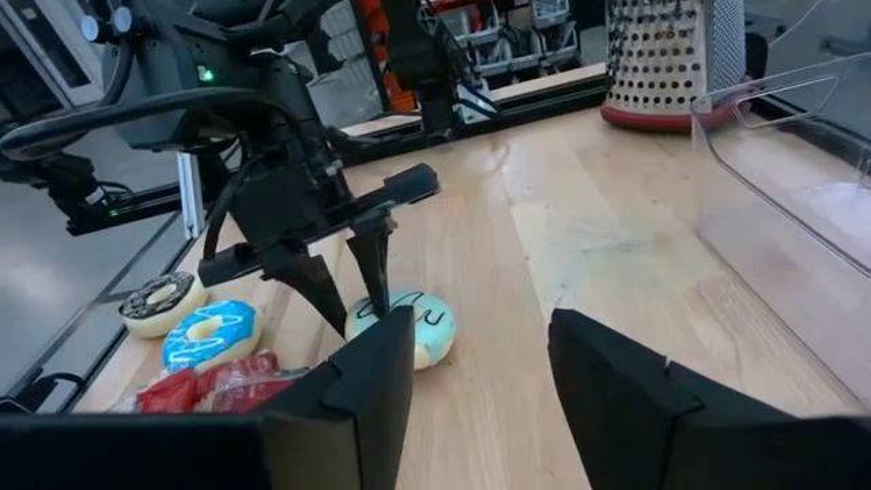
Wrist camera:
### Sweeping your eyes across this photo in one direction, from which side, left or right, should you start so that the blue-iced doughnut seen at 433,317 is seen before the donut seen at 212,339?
right

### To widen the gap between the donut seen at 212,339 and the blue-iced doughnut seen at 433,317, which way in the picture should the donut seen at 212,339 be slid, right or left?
left

